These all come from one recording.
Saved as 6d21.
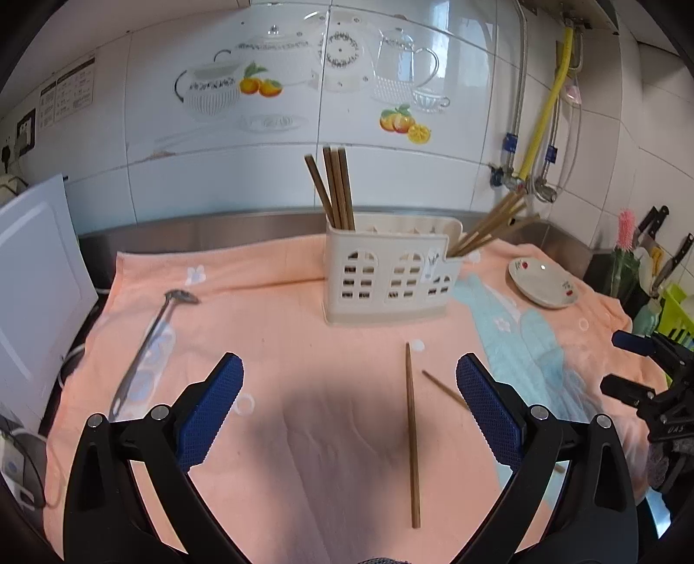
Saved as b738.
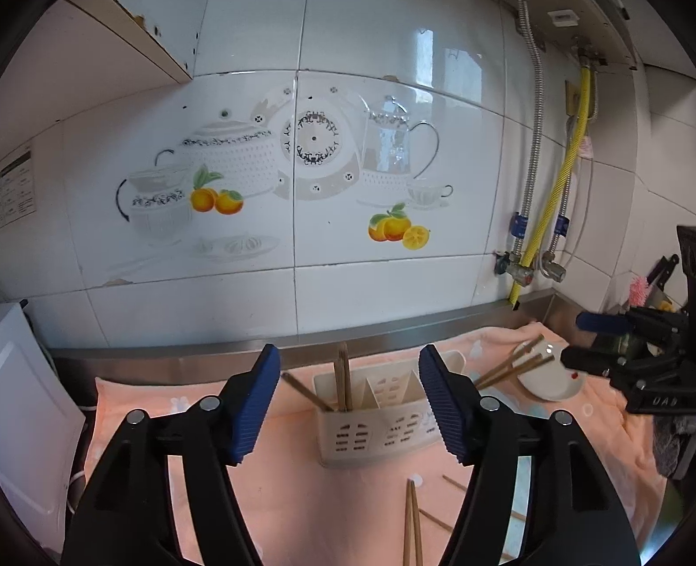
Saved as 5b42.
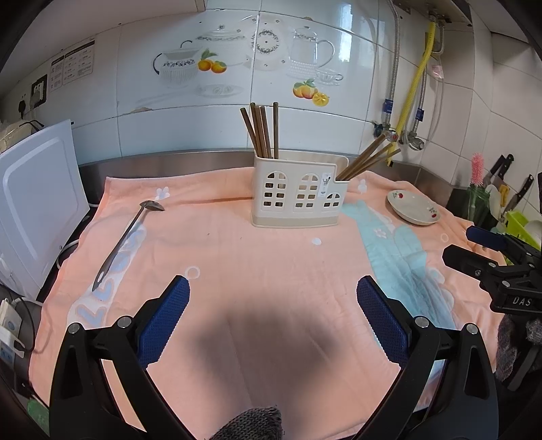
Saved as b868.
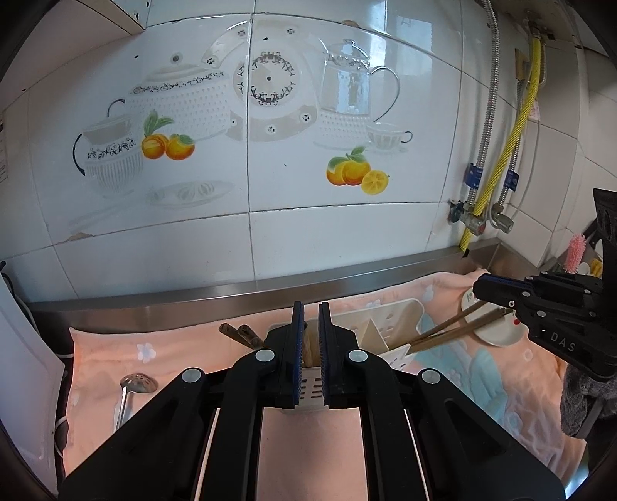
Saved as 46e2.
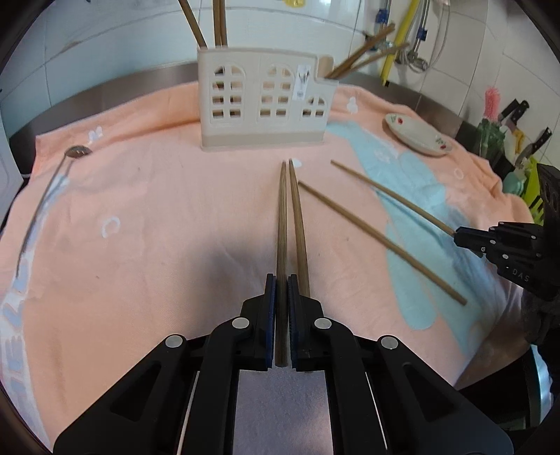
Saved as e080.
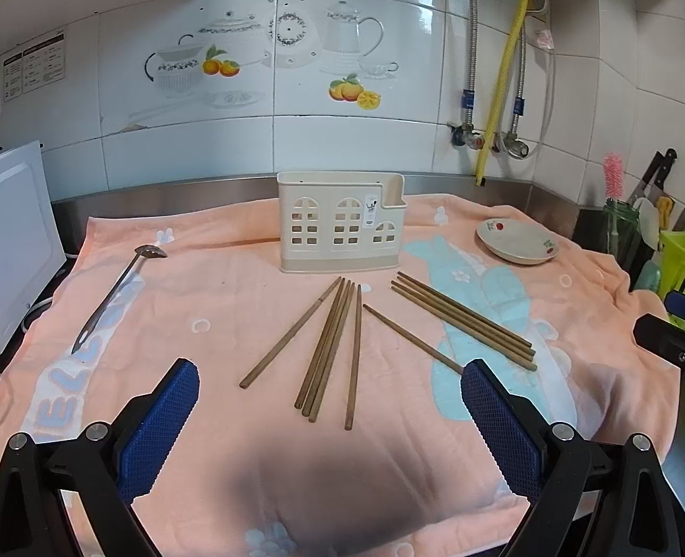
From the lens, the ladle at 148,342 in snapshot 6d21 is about 27.1 cm away.
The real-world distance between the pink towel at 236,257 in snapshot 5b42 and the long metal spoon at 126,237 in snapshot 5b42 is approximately 21.8 cm.
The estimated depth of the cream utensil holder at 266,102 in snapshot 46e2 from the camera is 24.2 cm.
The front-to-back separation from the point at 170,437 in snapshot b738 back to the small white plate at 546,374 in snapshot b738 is 38.2 cm.
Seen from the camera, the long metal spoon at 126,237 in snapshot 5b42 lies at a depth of 32.2 cm.
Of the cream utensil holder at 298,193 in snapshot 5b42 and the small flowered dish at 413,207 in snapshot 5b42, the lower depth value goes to the cream utensil holder.
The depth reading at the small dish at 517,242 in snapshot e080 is 63.0 cm.
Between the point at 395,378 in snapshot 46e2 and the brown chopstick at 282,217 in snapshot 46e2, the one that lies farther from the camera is the brown chopstick at 282,217 in snapshot 46e2.
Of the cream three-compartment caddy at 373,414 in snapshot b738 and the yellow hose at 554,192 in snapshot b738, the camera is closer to the cream three-compartment caddy.
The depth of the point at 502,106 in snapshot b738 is 32.2 cm.
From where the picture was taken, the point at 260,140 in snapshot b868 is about 24.5 cm away.
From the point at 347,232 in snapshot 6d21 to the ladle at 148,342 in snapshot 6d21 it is 29.7 cm.
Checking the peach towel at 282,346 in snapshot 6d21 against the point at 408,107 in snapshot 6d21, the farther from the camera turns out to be the point at 408,107 in snapshot 6d21.
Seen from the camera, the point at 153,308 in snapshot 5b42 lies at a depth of 7.5 cm.
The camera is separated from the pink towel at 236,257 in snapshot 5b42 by 34.1 cm.
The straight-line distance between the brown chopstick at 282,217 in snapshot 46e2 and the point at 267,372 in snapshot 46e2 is 13.5 cm.
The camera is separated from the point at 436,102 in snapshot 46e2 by 44.6 cm.
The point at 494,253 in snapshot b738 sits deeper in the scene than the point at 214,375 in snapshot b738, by 9.5 cm.
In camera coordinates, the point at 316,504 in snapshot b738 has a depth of 25.6 cm.
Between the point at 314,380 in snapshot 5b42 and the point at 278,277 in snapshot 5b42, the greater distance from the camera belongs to the point at 278,277 in snapshot 5b42.
